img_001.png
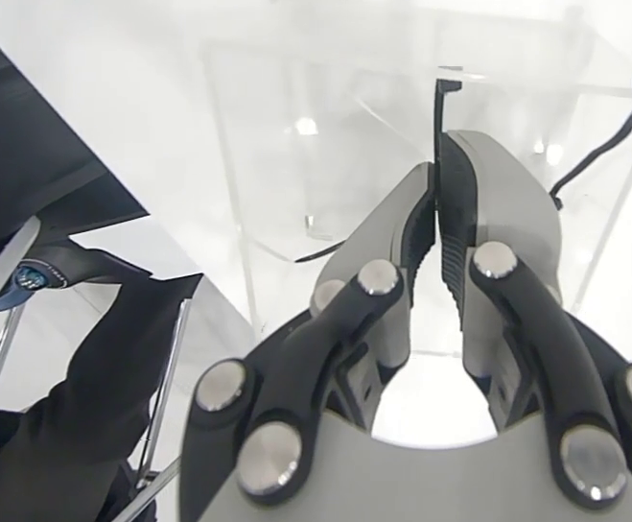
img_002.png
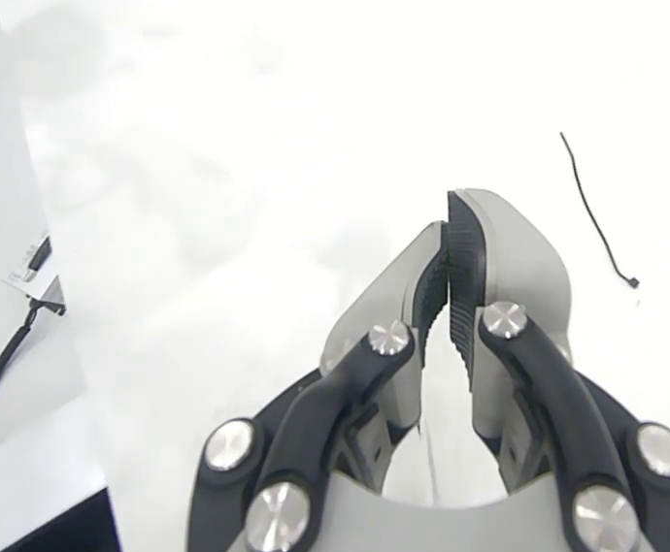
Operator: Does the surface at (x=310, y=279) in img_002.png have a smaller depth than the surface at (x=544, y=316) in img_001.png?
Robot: Nope
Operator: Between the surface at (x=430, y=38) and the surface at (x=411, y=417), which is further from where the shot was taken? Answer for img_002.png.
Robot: The surface at (x=430, y=38)
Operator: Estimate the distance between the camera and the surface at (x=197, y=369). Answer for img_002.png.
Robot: 27.4 cm
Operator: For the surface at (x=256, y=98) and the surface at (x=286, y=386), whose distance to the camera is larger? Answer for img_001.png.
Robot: The surface at (x=256, y=98)
